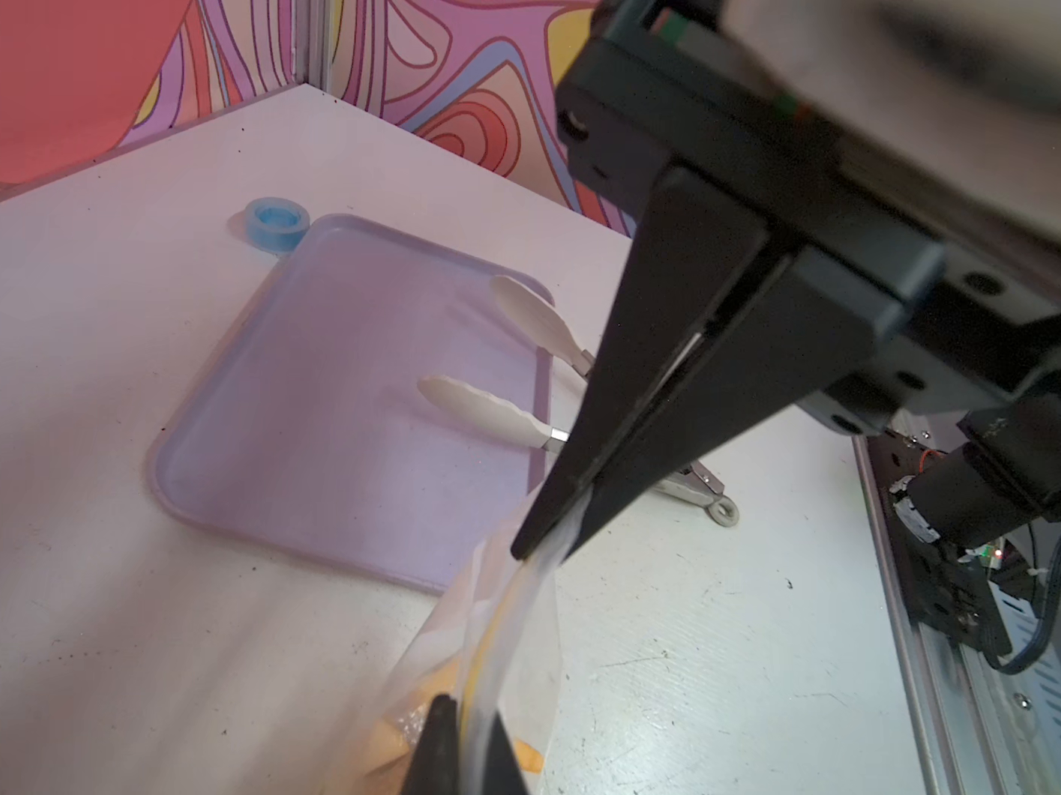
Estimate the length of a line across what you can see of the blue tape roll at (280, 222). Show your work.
True size ≈ 5.1 cm
Edge pixels: (246, 224), (309, 224)
Size in the image = 309 − 246 = 63 px
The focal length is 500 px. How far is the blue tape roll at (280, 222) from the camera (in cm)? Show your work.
Depth = focal length × true size / size in the image = 500 × 5.1 / 63 = 40.5 cm
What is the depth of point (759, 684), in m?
0.295
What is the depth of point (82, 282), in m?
0.348
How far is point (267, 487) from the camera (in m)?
0.290
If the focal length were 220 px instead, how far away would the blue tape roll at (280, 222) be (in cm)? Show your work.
Depth = focal length × true size / size in the image = 220 × 5.1 / 63 = 17.8 cm
